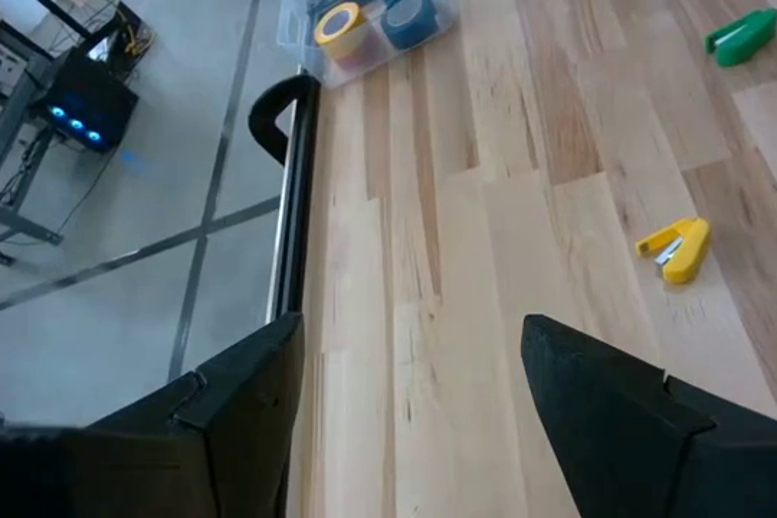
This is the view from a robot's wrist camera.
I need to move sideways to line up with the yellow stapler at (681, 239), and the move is 17.4 centimeters right.
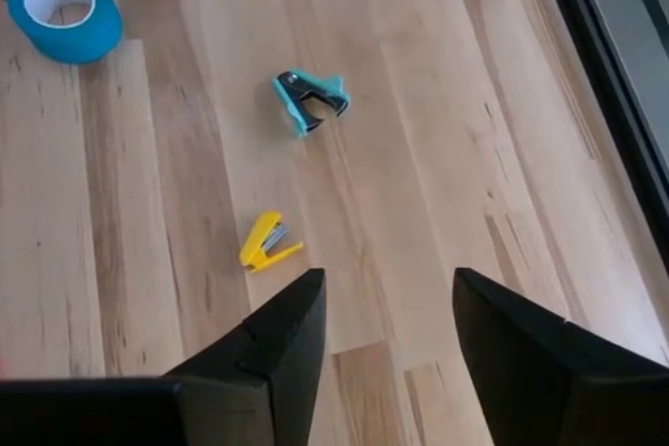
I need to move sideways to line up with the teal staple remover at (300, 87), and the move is 5.1 centimeters left.
